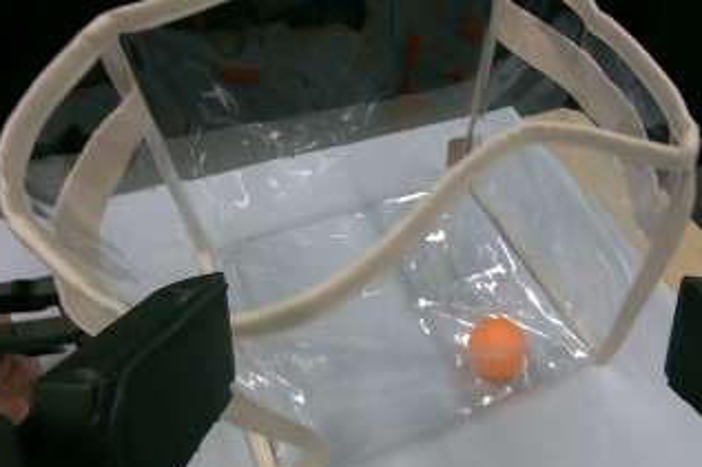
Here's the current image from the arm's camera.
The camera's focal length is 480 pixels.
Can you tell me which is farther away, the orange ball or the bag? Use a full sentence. Seen from the camera, of the orange ball and the bag the further one is the bag.
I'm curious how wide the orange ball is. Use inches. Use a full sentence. A gripper closing on the orange ball needs an opening of about 1.5 in.
